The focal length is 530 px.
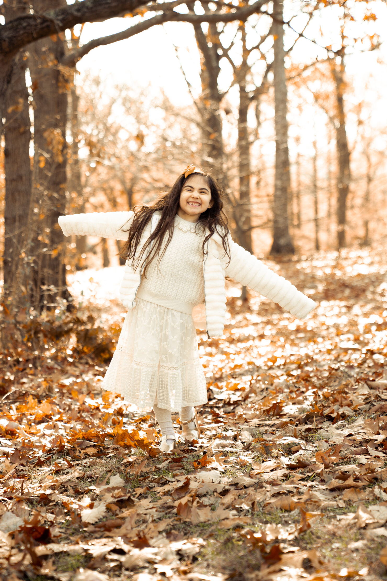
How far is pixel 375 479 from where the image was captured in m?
2.83

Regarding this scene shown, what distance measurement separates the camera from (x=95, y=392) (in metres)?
5.30

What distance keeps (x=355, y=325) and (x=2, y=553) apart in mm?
6076

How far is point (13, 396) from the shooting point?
197 inches

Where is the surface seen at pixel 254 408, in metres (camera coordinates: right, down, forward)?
(0.51, 0.99, 4.48)

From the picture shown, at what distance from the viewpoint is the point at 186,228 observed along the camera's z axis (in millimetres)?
3737

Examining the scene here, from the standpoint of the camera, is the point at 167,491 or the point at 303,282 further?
the point at 303,282

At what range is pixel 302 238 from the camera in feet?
97.3

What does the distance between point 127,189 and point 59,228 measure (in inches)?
724

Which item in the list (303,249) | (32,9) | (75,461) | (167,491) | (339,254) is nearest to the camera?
(167,491)

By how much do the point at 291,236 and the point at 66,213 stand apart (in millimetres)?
11951

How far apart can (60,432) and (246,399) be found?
1.66 meters

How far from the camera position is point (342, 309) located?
30.5ft

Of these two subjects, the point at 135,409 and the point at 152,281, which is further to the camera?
the point at 135,409

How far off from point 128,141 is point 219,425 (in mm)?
20281

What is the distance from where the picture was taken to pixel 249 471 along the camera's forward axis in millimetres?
3150

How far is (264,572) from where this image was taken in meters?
2.08

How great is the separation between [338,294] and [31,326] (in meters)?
6.78

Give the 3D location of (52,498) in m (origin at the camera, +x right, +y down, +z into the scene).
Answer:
(-0.76, 1.12, 2.89)

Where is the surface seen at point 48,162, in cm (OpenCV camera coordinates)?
(-220, -193, 793)

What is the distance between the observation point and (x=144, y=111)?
24695 mm

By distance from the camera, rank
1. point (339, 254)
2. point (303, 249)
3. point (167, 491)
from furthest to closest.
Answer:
point (303, 249), point (339, 254), point (167, 491)
